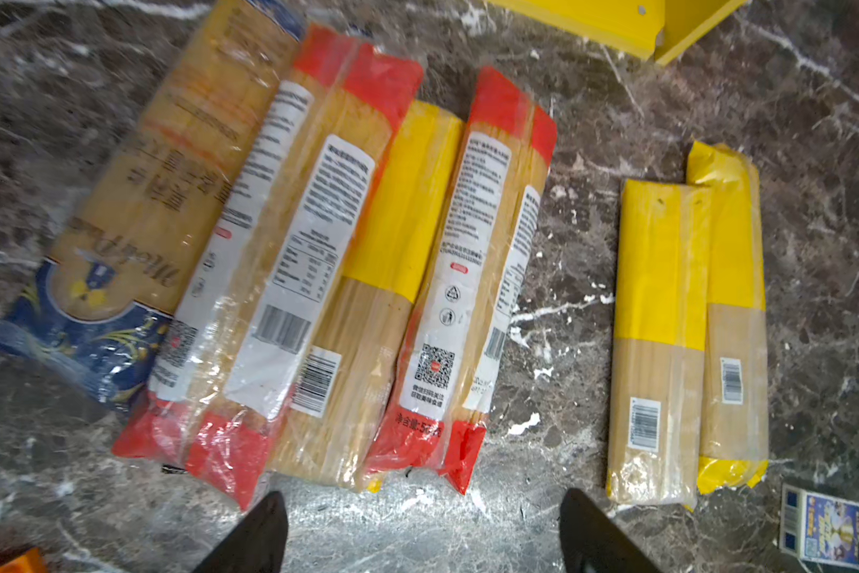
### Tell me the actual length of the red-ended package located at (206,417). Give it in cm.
About 26.8 centimetres.

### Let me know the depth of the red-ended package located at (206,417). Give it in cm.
Looks like 20.6 centimetres.

